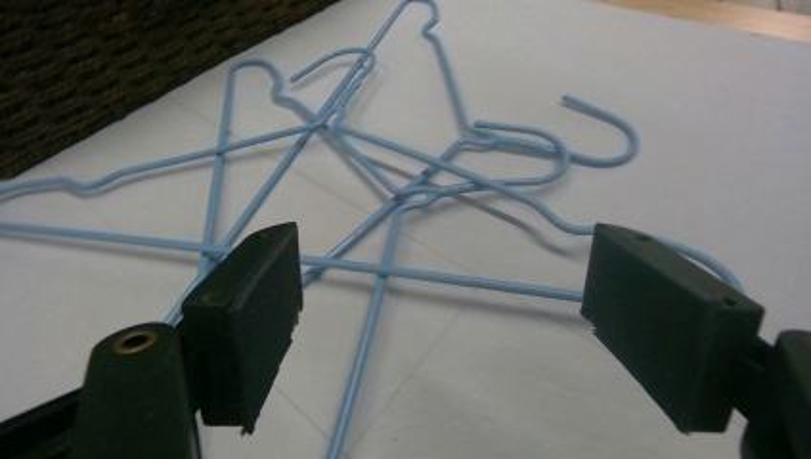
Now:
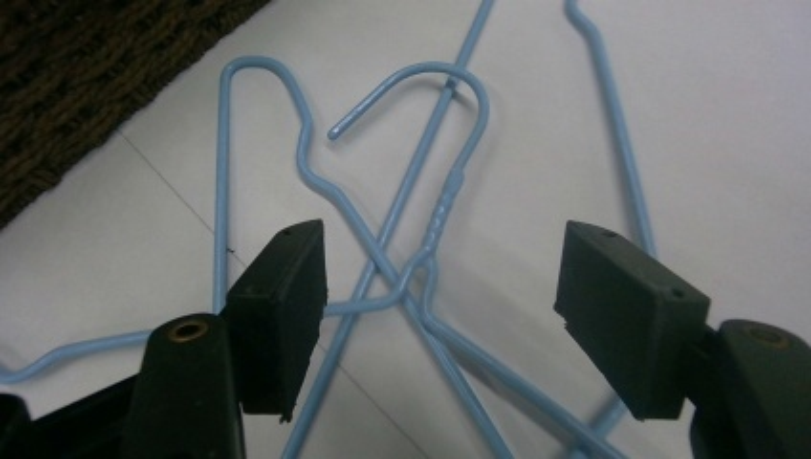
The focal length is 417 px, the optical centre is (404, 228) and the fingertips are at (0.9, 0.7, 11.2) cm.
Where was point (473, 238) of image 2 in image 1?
[369, 114]
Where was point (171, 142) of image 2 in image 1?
[197, 96]
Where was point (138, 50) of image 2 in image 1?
[186, 49]
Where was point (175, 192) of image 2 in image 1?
[198, 115]
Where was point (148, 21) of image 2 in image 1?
[193, 35]
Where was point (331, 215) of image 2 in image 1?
[290, 113]
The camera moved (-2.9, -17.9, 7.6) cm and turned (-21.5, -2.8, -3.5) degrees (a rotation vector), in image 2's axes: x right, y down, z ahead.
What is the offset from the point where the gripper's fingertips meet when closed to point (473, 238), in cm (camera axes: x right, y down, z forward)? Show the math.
Match in image 1: (369, 114)
Lens distortion: small
With the camera's turn undone = (369, 114) rotated by (21.5, 2.8, 3.5) degrees = (399, -85)
Shift in y = -85 − 238 = -323 px
Pixels from centre = -85 − 228 = -313 px
Depth = (focal length × move down − pixels from centre × move ahead) / shift = (417 × (-17.9) − (-313) × 7.6) / (-323) = (-7464.3 − (-2378.8)) / (-323) = -5085.5 / (-323) = 15.7 cm
Right of the camera = (x − centre x) × depth / focal length = (473 − 404) × 15.7 / 417 = 2.6 cm
Down from the camera = (y − centre y) × depth / focal length = (238 − 228) × 15.7 / 417 = 0.4 cm
From the fingertips = (right, down, depth) − fingertips = (2.6, 0.4, 15.7) − (0.9, 0.7, 11.2) = (1.7, -0.3, 4.5) cm
If I closed now, would that point be between the fingertips? no
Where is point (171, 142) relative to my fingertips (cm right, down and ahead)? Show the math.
Match in image 1: (197, 96)
Lens distortion: small
With the camera's turn undone = (197, 96) rotated by (21.5, 2.8, 3.5) degrees = (193, -120)
Shift in y = -120 − 142 = -262 px
Pixels from centre = -120 − 228 = -348 px
Depth = (focal length × move down − pixels from centre × move ahead) / shift = (417 × (-17.9) − (-348) × 7.6) / (-262) = (-7464.3 − (-2644.8)) / (-262) = -4819.5 / (-262) = 18.4 cm
Right of the camera = (x − centre x) × depth / focal length = (171 − 404) × 18.4 / 417 = -10.3 cm
Down from the camera = (y − centre y) × depth / focal length = (142 − 228) × 18.4 / 417 = -3.8 cm
From the fingertips = (right, down, depth) − fingertips = (-10.3, -3.8, 18.4) − (0.9, 0.7, 11.2) = (-11.2, -4.5, 7.2) cm
If I closed now, would that point be between the fingertips? no
